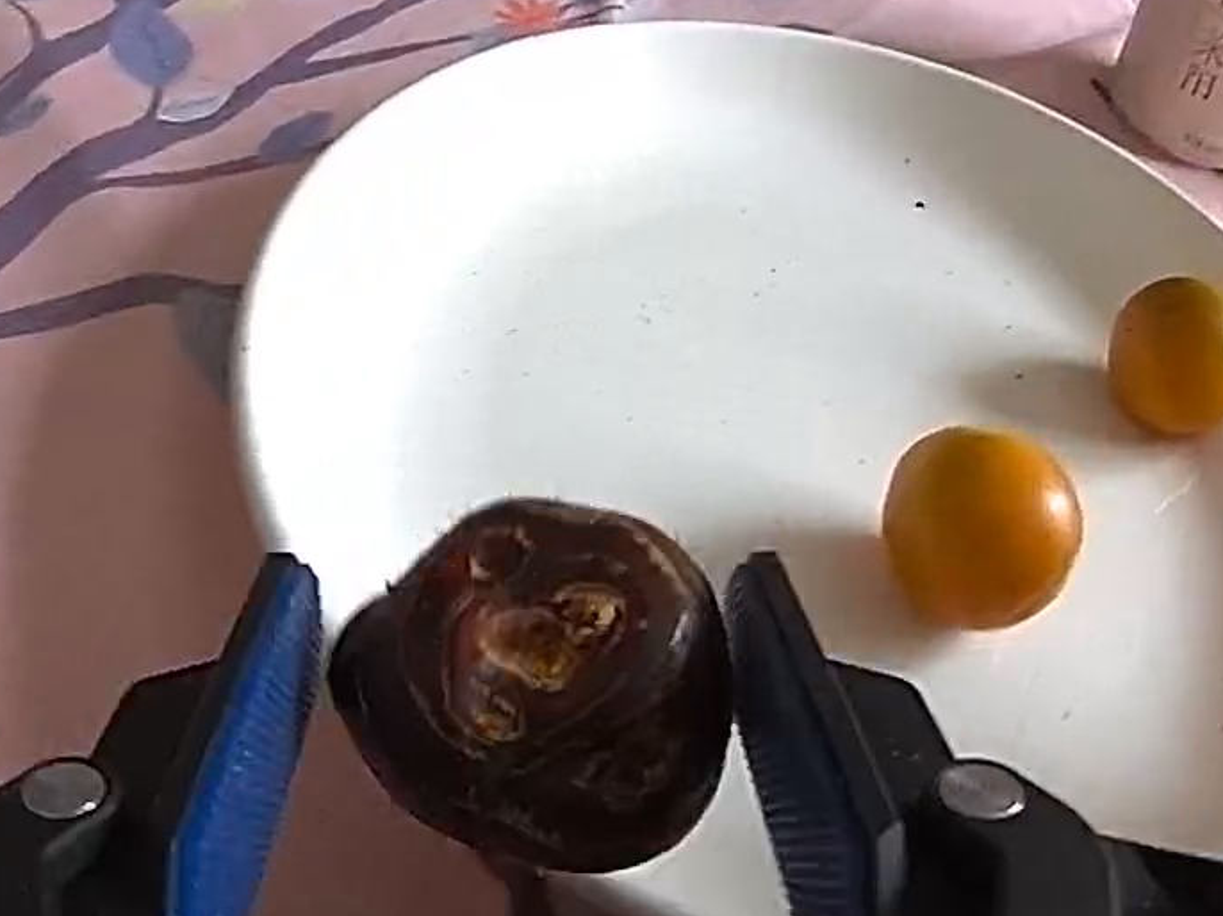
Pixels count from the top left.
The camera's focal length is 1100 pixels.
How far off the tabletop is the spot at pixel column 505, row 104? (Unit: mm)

26

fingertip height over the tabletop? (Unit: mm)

59

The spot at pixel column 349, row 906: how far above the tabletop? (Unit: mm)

0

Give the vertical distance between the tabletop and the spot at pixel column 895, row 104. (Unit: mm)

20

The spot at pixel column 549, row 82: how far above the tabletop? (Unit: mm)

27

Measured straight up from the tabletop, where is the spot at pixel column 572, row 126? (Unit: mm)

19

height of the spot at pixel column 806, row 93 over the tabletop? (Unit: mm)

19

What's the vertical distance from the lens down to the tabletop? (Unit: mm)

174

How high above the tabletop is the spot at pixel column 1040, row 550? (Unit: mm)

36

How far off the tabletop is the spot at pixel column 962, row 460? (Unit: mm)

39

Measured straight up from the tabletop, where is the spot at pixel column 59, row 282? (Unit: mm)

0

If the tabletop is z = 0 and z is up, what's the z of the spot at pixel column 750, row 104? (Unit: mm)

16

